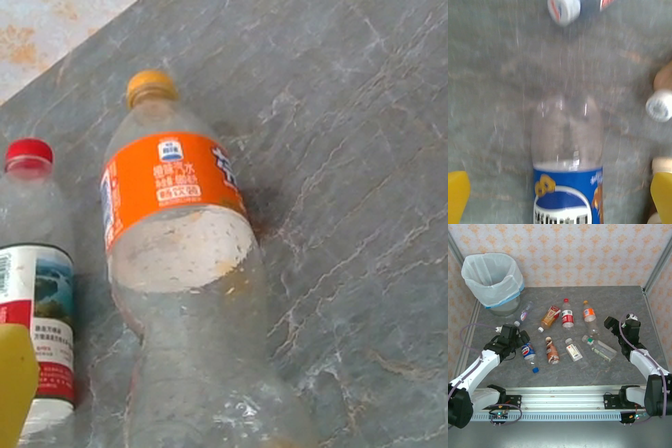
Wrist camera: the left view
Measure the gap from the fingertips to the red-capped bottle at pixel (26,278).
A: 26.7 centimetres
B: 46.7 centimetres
A
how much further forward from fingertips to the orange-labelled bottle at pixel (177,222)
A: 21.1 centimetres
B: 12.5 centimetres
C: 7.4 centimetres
B
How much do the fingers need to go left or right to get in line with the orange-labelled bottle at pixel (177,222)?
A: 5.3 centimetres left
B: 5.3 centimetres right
A
